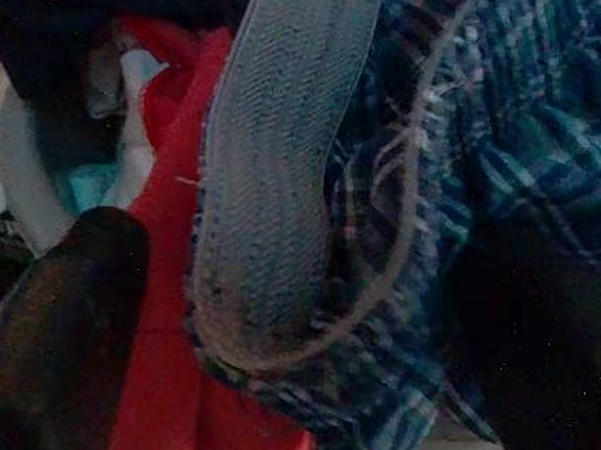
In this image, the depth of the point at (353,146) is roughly 4.1 inches.
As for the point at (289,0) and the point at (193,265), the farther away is the point at (289,0).
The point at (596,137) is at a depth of 3.9 inches.
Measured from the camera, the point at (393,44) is 4.3 inches away.
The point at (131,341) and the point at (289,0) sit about 2.8 inches from each other.
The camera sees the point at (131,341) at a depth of 3.7 inches.
